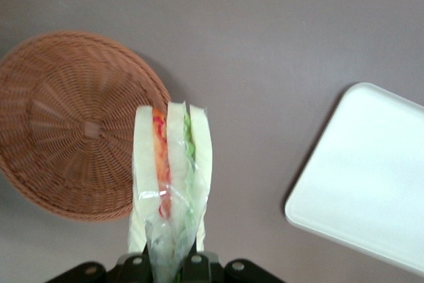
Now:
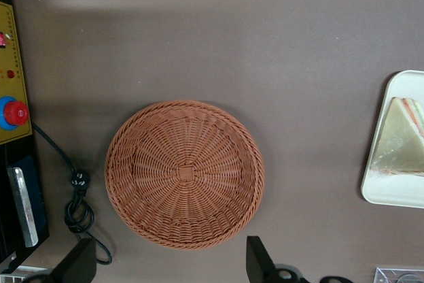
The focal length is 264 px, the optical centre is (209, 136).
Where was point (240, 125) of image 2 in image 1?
[161, 87]
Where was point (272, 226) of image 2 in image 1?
hidden
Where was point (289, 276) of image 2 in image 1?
on the gripper
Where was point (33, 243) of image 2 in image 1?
out of view
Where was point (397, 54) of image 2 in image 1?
[364, 63]
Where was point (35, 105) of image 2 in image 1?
out of view
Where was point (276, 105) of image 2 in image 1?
[216, 80]
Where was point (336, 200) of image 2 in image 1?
[256, 209]
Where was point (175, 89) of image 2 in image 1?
[103, 26]
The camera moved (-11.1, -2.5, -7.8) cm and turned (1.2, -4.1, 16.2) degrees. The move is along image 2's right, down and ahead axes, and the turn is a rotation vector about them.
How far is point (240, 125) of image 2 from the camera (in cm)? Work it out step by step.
Same point in image 1: (161, 87)
Lens distortion: small
Without the rotation = (161, 87) rotated by (-1.2, 4.1, -16.2) degrees = (169, 106)
Parallax in x = 169 − 240 = -71 px
Pixels from centre = 169 − 209 = -40 px
Depth = (focal length × move right − pixels from centre × move ahead) / parallax = (264 × (-11.1) − (-40) × (-7.8)) / (-71) = (-2930.4 − 312) / (-71) = -3242.4 / (-71) = 45.7 cm
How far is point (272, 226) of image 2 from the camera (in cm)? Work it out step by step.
Same point in image 1: hidden, so can't triangulate
Depth ≈ 56.3 cm
